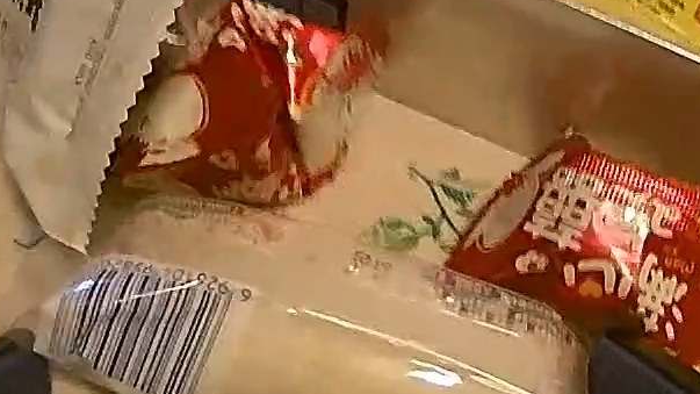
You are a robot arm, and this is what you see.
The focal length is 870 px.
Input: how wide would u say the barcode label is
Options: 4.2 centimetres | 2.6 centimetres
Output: 2.6 centimetres
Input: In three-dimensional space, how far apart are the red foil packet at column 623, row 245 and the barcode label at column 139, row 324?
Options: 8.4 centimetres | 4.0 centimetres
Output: 8.4 centimetres
